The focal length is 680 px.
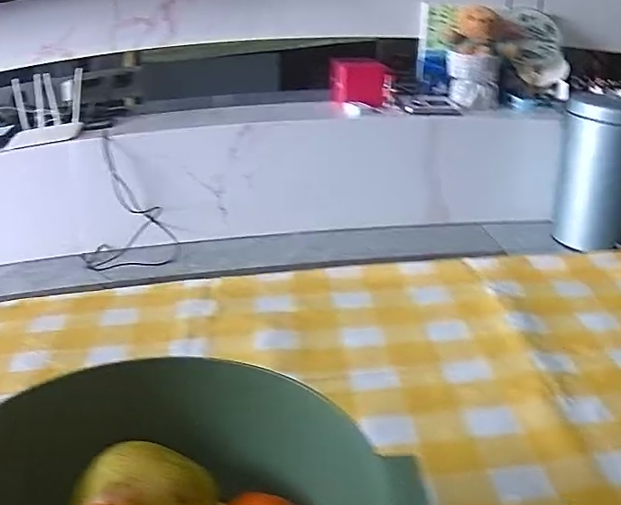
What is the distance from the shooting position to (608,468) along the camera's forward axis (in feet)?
1.10

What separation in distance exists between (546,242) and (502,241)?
0.12m

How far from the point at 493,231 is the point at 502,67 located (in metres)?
0.51

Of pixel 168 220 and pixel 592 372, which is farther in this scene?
pixel 168 220

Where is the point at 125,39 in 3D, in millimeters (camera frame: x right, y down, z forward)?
(-547, -612, 1818)

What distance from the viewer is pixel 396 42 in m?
1.92

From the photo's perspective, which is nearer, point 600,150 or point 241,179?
point 600,150

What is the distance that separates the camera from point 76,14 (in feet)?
5.79

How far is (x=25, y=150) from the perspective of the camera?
163.6 cm

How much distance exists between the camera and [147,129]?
170.2 centimetres

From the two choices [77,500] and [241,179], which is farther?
[241,179]

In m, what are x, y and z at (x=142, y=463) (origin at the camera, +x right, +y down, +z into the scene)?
(-0.075, 0.086, 0.273)

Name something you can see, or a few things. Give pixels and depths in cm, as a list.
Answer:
- pear [157,490]: 26.3 cm
- green bowl [243,414]: 30.5 cm

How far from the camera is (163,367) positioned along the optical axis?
1.027 ft

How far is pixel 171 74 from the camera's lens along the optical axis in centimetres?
189.2

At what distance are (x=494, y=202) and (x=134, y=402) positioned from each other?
165.3 cm

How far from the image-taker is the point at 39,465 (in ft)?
0.96

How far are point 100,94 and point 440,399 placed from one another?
168.9 centimetres
